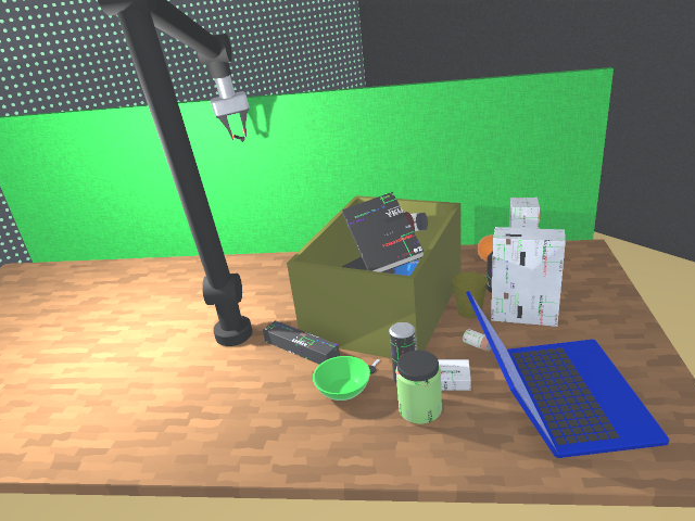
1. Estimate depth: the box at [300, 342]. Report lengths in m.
1.29m
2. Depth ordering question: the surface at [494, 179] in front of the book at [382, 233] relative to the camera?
No
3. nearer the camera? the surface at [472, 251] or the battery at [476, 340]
The battery at [476, 340]
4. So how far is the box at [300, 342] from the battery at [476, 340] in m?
0.40m
